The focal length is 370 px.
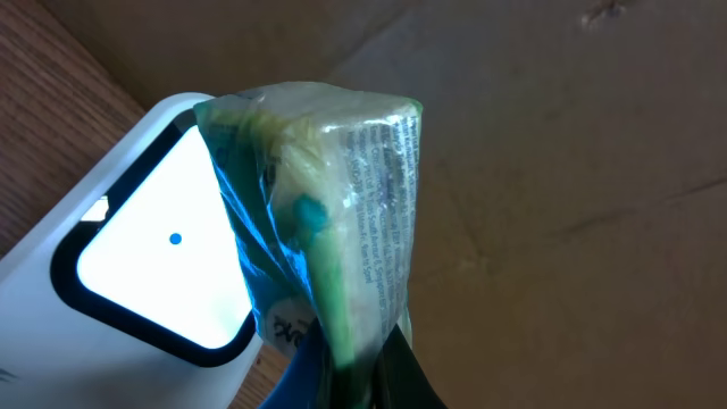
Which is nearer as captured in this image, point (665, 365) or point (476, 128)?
point (476, 128)

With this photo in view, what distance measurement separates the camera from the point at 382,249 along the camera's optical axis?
7.8 centimetres

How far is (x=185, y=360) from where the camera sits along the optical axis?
0.127 meters

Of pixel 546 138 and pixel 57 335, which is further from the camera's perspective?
pixel 546 138

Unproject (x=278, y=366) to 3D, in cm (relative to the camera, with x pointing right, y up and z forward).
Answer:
(-5.0, -10.1, 22.6)

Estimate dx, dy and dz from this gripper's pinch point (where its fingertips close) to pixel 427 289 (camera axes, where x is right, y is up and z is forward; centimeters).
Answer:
(4.8, -2.6, 16.5)

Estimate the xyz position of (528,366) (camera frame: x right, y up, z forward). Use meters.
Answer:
(0.127, -0.123, 0.276)

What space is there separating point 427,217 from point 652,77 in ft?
0.407

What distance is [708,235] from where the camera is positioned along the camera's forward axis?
181mm

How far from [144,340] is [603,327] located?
25.6cm

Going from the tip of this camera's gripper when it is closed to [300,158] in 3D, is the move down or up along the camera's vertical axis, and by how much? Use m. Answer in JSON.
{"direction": "up", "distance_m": 0.043}

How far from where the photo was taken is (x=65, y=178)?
177mm

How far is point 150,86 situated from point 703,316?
1.158ft

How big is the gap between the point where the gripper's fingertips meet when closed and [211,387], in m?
0.073

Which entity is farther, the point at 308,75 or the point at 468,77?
the point at 308,75

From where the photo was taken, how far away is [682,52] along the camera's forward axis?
143 millimetres

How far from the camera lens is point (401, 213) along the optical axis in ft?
0.263

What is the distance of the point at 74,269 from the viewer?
0.363ft

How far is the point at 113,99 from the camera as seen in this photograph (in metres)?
0.211

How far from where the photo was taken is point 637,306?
0.217 meters

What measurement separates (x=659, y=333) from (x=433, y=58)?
21.6 centimetres

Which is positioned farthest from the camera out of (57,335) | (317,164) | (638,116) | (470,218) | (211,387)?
(470,218)

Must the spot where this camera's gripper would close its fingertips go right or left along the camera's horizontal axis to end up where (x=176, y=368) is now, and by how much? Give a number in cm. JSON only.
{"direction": "left", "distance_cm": 6.3}

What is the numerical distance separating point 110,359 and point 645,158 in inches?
9.00

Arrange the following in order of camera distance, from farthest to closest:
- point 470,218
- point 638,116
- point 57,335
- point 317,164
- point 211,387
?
point 470,218 → point 638,116 → point 211,387 → point 57,335 → point 317,164

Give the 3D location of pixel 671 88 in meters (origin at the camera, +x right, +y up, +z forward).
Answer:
(0.129, 0.047, 0.151)

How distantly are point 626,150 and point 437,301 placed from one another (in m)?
0.150
